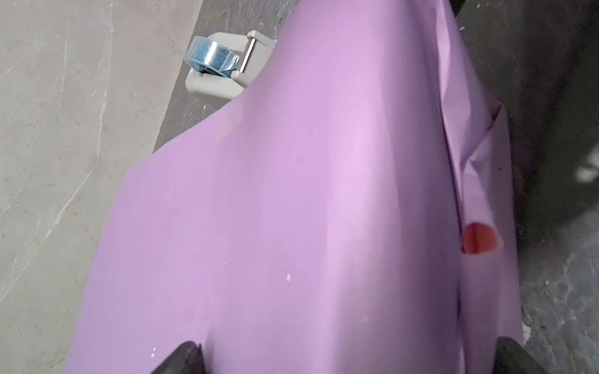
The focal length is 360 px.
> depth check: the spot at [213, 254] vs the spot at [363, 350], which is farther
the spot at [213, 254]
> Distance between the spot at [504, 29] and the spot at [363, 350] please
approx. 5.7 in
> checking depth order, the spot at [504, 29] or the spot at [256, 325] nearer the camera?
the spot at [256, 325]
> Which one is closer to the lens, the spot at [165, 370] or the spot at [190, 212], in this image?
the spot at [165, 370]
